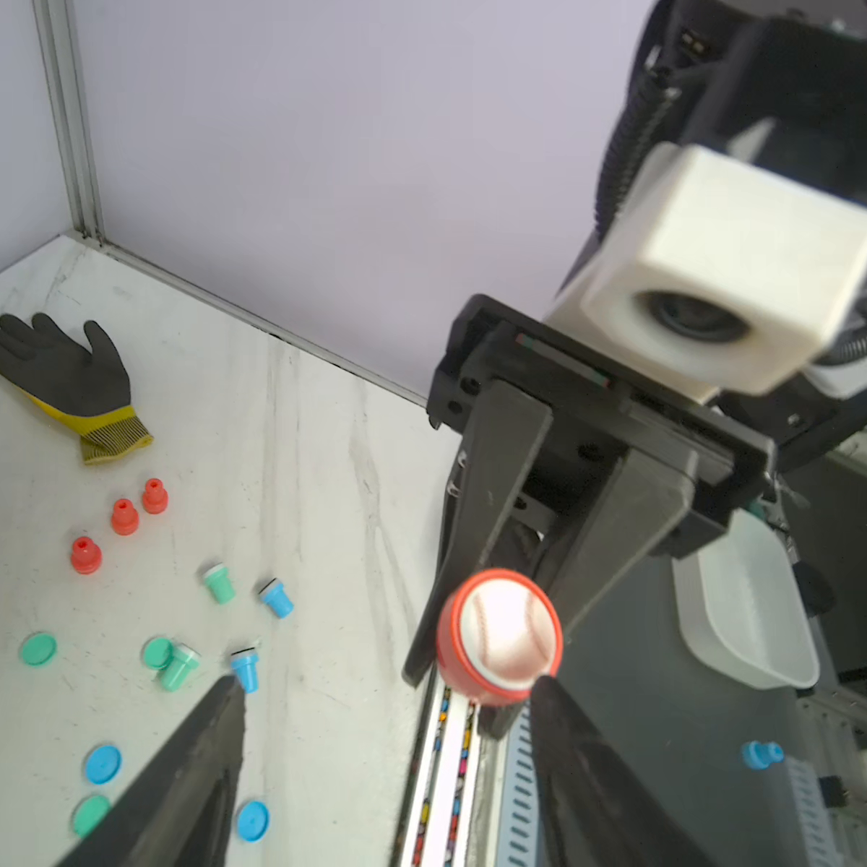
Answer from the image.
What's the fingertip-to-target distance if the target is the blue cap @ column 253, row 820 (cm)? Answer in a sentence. Measured at the fingertips, my distance to the blue cap @ column 253, row 820 is 43.3cm.
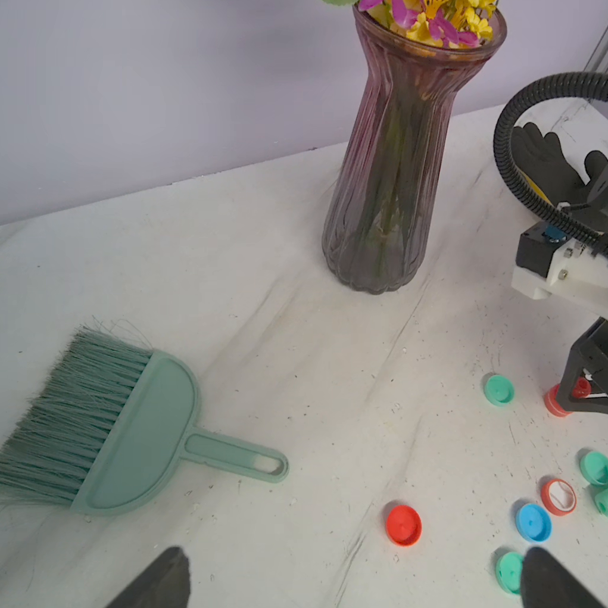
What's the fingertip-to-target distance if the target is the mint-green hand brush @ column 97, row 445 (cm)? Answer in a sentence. Measured at the fingertips, my distance to the mint-green hand brush @ column 97, row 445 is 27.2cm.
